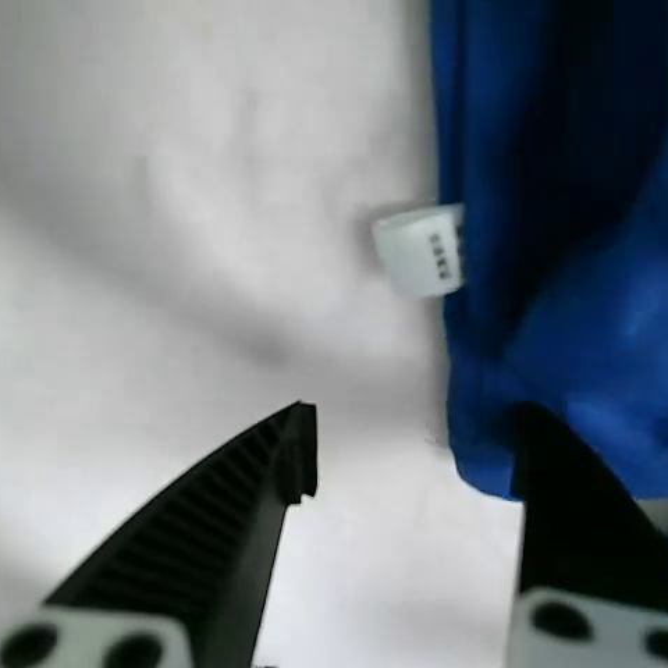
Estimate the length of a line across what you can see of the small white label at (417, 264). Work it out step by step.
Real span: about 1.9 cm
Endpoints: (417, 209), (418, 297)
Span in the image = sqrt((418 - 417)^2 + (297 - 209)^2) = 88 px
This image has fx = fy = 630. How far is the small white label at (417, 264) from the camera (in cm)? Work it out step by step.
Depth = focal length * real span / span in the image = 630 * 1.9 / 88 = 13.6 cm
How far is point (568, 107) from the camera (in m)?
0.106
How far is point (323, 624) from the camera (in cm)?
24.1
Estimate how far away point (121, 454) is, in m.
0.186
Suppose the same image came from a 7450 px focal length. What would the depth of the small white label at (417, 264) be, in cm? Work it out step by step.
Depth = focal length * real span / span in the image = 7450 * 1.9 / 88 = 160.9 cm
